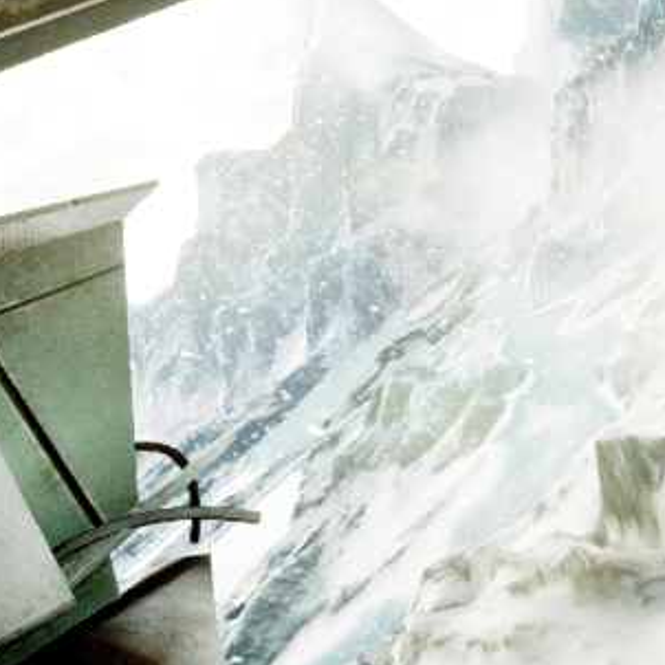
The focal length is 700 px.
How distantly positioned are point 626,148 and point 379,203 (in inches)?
1359

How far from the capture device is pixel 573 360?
12624 millimetres

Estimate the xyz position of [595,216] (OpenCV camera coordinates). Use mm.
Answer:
(6530, -2814, 16394)

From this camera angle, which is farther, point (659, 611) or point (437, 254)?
point (437, 254)

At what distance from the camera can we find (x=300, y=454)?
74.8ft

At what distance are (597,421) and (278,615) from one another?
5126 mm

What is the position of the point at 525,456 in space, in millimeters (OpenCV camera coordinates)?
(2832, 1743, 10295)

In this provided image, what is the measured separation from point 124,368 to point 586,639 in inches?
145

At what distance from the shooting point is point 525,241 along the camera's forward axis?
1026 inches

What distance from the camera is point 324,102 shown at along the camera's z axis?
69077 millimetres

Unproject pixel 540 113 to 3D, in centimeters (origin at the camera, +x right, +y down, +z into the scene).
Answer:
(1510, -1584, 4761)

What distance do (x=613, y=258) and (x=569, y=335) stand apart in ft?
9.13

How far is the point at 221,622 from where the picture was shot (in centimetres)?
1232

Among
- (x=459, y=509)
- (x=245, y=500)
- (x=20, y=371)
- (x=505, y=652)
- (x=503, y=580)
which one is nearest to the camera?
(x=20, y=371)

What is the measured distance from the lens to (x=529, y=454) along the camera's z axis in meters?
10.3

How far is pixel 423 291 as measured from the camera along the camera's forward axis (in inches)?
1548

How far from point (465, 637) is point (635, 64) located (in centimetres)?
1757

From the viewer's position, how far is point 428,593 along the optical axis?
8047mm

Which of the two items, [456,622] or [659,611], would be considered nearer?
[659,611]

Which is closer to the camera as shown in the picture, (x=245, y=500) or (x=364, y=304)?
(x=245, y=500)

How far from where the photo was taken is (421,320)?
3169 cm

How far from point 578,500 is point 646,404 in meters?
1.58

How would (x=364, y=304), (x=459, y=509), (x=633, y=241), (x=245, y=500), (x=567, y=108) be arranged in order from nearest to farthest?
(x=459, y=509) < (x=633, y=241) < (x=245, y=500) < (x=567, y=108) < (x=364, y=304)
